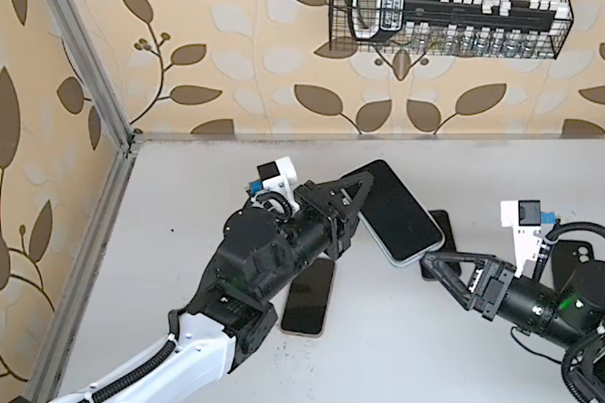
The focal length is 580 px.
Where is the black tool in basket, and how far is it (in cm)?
(381, 9), 85.2 cm
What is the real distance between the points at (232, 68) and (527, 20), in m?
0.58
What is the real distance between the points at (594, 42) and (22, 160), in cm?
100.4
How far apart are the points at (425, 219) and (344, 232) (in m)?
0.10
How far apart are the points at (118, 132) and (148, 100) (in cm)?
10.3
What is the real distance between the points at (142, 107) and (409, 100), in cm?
56.1
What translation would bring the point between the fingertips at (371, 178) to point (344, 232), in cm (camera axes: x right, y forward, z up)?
-3.4, -4.7, -6.7
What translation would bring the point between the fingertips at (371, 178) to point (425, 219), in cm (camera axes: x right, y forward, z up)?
6.5, -3.5, -5.2
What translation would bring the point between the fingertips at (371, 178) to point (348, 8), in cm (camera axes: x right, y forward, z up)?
-3.3, 10.8, 25.5
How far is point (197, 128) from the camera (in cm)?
125.1
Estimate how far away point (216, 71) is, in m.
1.14
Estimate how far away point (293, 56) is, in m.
1.10
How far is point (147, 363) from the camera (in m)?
0.52
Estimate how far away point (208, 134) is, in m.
1.27
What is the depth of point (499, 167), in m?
1.22
